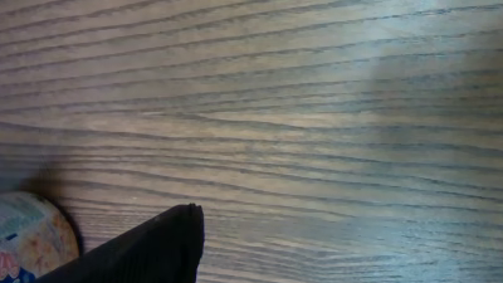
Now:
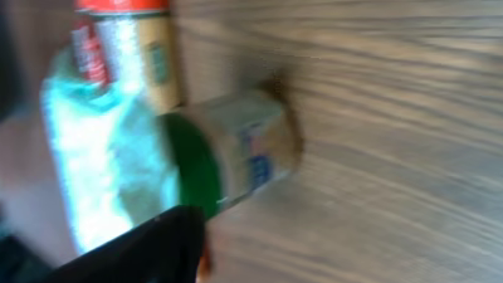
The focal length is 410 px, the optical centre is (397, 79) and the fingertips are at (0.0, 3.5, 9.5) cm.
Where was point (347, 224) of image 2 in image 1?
out of view
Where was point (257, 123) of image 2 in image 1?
[13, 235]
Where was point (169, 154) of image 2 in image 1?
out of view
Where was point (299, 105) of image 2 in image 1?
[76, 199]
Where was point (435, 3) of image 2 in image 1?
[211, 79]
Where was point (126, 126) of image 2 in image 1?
out of view
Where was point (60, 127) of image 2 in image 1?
out of view
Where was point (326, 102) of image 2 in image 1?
[108, 192]
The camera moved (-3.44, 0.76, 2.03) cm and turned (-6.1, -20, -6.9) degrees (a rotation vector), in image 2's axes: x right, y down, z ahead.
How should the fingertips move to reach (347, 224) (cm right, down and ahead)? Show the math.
Match in image 1: out of view, so can't triangulate
Depth by eye: about 26.7 cm
Right of the camera = (x - centre x) * depth / focal length = (347 - 397) * 26.7 / 410 = -3.3 cm
Down from the camera = (y - centre y) * depth / focal length = (224 - 79) * 26.7 / 410 = 9.4 cm
From the fingertips = (right, down, depth) - fingertips = (-3.3, 9.4, 26.7) - (0.0, 3.5, 9.5) = (-3.3, 5.9, 17.2) cm
Between the fingers? no
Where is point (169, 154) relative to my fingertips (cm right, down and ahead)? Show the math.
Match in image 1: out of view, so can't triangulate
Depth by eye: about 20.0 cm
Right of the camera: about -11.3 cm
Down from the camera: about 3.7 cm
From the fingertips = (right, down, depth) - fingertips = (-11.3, 3.7, 20.0) - (0.0, 3.5, 9.5) = (-11.3, 0.2, 10.5) cm
Between the fingers? no
